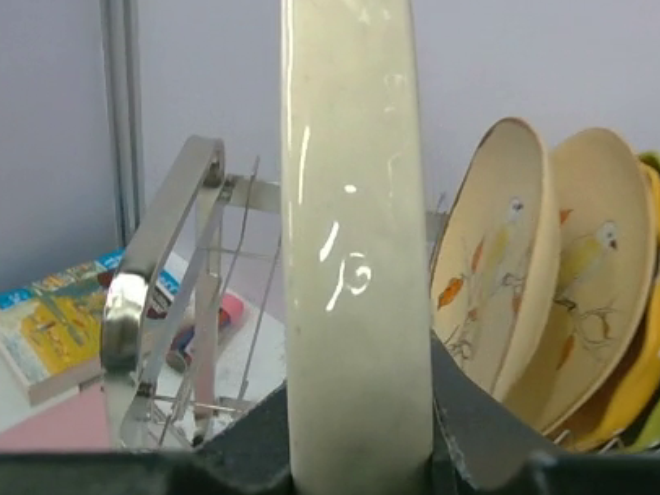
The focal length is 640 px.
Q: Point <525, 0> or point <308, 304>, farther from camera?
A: point <525, 0>
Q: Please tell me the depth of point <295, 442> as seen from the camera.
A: 0.075 m
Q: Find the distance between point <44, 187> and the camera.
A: 0.828 m
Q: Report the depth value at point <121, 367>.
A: 0.332 m
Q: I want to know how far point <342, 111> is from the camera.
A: 0.078 m
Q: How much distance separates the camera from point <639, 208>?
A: 0.312 m
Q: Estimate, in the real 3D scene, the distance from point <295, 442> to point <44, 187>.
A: 0.836 m
